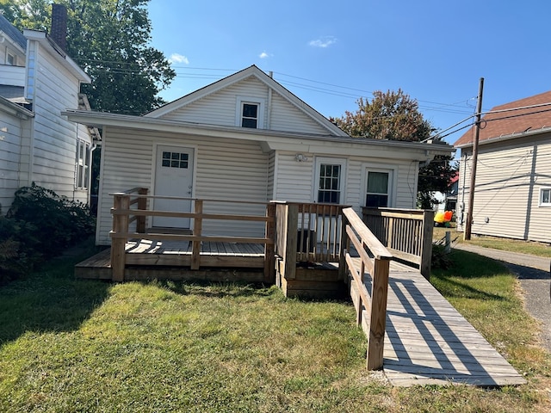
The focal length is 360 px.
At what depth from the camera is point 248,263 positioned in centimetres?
614

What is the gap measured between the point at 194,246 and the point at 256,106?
6356 millimetres

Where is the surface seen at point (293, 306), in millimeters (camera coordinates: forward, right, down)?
(4930, 245, 1392)

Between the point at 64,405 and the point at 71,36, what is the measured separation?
30472 mm

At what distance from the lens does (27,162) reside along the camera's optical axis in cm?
845

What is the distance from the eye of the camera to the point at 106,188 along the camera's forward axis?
321 inches

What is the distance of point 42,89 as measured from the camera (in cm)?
905

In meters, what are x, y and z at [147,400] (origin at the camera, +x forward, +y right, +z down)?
(2.58, -0.93, 1.41)

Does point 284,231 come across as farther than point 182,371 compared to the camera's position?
Yes

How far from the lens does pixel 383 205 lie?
350 inches

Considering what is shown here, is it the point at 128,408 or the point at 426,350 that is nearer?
the point at 128,408

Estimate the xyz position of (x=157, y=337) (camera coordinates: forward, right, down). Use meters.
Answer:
(3.66, -1.21, 1.35)

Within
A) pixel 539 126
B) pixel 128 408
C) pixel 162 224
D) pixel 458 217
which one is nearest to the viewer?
pixel 128 408

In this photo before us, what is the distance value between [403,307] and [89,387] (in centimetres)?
353

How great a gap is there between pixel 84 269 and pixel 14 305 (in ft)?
4.39

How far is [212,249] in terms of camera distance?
673cm

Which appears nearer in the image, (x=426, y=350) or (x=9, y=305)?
(x=426, y=350)

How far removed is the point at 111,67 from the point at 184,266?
82.5 feet

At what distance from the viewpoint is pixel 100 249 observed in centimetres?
783

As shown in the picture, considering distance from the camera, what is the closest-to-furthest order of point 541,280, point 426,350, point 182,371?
point 182,371
point 426,350
point 541,280

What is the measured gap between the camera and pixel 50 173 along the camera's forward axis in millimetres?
9664

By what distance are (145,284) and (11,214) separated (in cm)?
441

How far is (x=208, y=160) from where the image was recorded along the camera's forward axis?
8.75 metres
